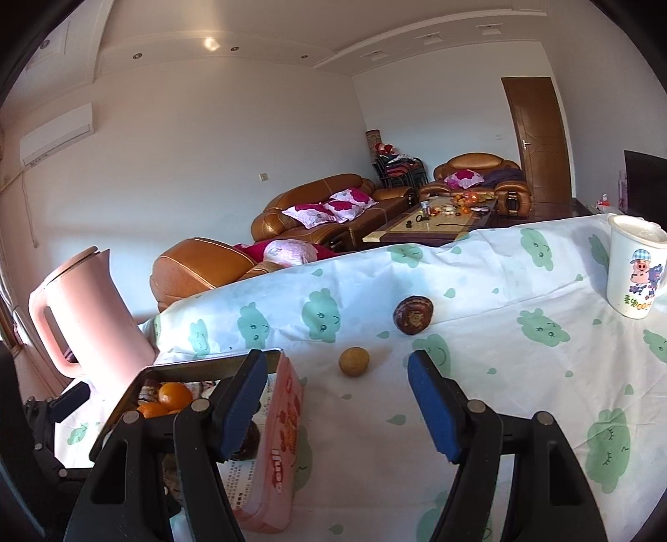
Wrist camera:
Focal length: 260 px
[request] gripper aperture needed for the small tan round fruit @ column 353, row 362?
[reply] 27mm
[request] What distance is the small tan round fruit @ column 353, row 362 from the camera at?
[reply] 218mm
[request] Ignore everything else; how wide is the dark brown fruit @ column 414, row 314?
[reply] 42mm
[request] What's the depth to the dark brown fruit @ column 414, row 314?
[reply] 245mm
